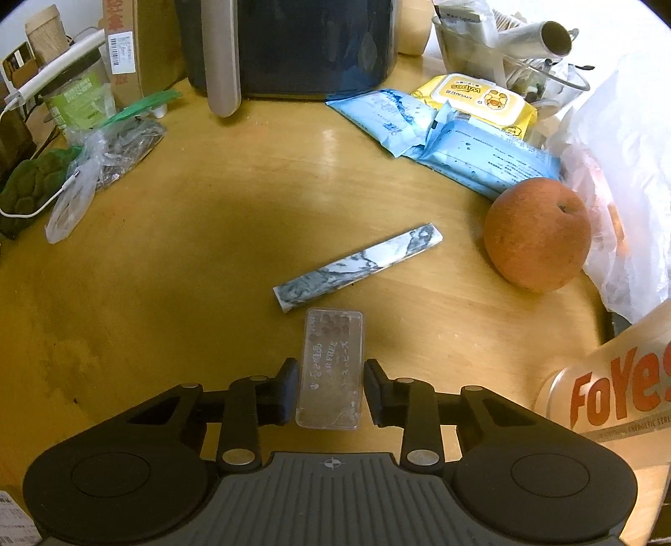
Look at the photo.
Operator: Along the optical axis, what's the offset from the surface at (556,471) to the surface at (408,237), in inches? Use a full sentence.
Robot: The depth of the surface at (408,237) exceeds that of the surface at (556,471) by 6.3 inches.
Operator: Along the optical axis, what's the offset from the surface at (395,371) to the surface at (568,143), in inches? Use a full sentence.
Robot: The depth of the surface at (568,143) exceeds that of the surface at (395,371) by 1.3 inches.
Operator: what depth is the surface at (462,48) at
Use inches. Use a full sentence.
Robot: The distance from the camera to the surface at (462,48) comes out to 9.9 inches.
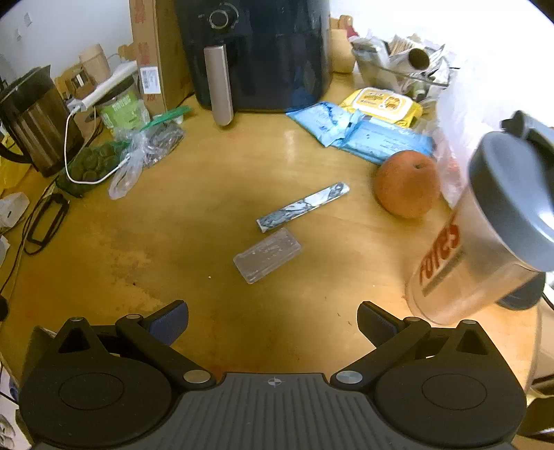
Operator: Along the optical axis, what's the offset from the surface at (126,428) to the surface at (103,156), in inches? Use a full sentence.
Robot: The depth of the surface at (103,156) exceeds that of the surface at (126,428) by 13.1 inches.
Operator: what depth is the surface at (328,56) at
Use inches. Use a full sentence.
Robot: The distance from the camera to the surface at (328,56) comes out to 15.0 inches.
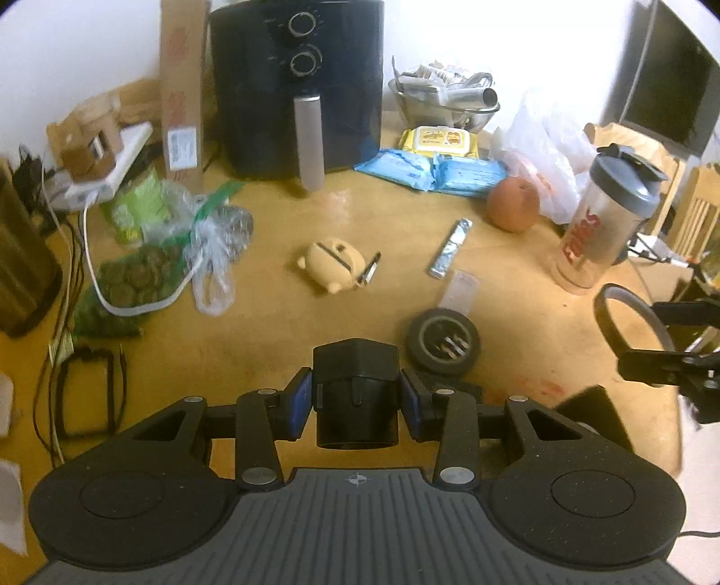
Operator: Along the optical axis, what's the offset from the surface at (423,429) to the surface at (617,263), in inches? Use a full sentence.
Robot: The depth of the surface at (617,263) exceeds that of the surface at (423,429) by 12.0 inches.
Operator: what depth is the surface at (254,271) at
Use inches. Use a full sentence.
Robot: The distance from the camera to the surface at (254,271) comes out to 14.8 inches.
